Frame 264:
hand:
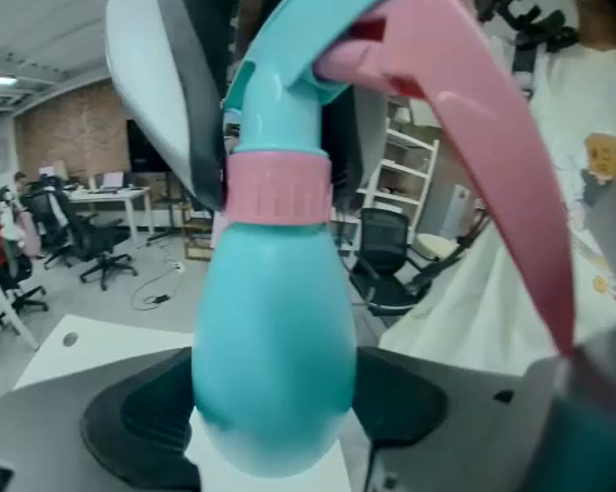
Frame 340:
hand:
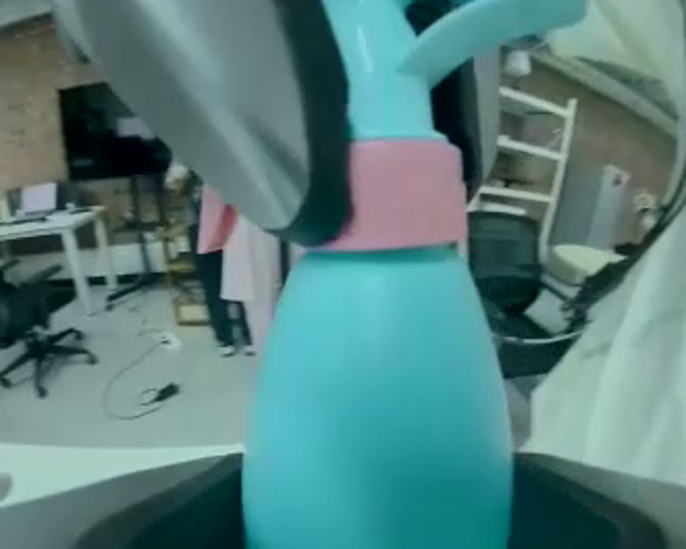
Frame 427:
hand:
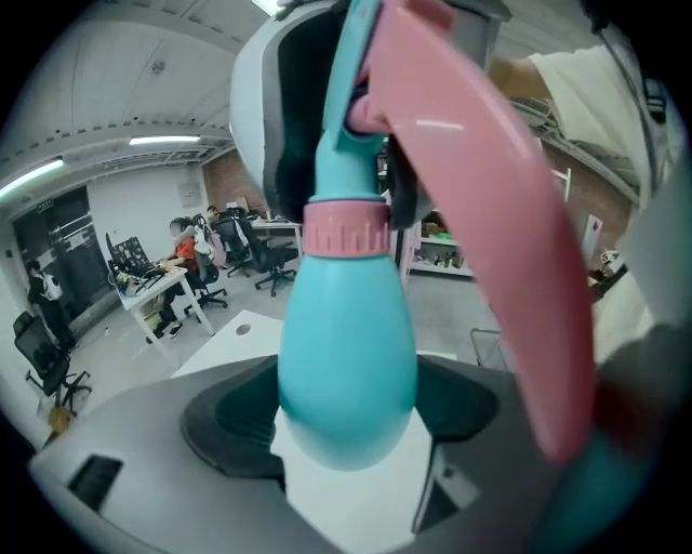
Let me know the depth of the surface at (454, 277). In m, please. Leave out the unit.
2.3
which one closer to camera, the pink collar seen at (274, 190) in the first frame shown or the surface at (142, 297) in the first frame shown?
pink collar seen at (274, 190) in the first frame shown
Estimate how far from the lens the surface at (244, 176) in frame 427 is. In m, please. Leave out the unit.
3.1
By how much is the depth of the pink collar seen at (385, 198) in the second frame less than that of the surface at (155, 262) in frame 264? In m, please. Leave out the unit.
1.8
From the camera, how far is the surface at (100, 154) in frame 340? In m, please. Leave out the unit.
2.1
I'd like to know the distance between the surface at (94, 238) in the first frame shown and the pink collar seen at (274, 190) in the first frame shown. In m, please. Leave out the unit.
2.2
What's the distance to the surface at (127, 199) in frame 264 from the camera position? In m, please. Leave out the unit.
1.7
